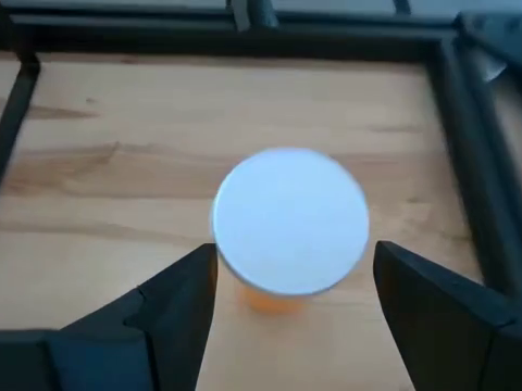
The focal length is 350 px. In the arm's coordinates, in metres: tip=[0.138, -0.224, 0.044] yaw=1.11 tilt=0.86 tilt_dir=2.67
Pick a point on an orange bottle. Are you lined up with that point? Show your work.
Orange bottle: pixel (289, 232)
Where the gripper would land if lowered straight down: (299, 257)
Gap right in the picture ≈ -0.002 m
Gap up in the picture ≈ 0.007 m
Picture right, in the arm's axes = (cos(yaw), sin(yaw)) = (cos(1.11), sin(1.11)) = (0.445, 0.896)
Picture up, in the arm's axes = (-sin(yaw), cos(yaw)) = (-0.896, 0.445)
Move = gap right × picture right + gap up × picture up = -0.002 × (0.445, 0.896) + 0.007 × (-0.896, 0.445) = (-0.007, 0.001) m
Goal = tip + move = (0.138, -0.224) + (-0.007, 0.001) = (0.131, -0.223) m
Length of the move = √((-0.007)² + 0.001²) = 0.007 m
Lined up (within 0.02 m)? 0.007 < 0.02, so yes
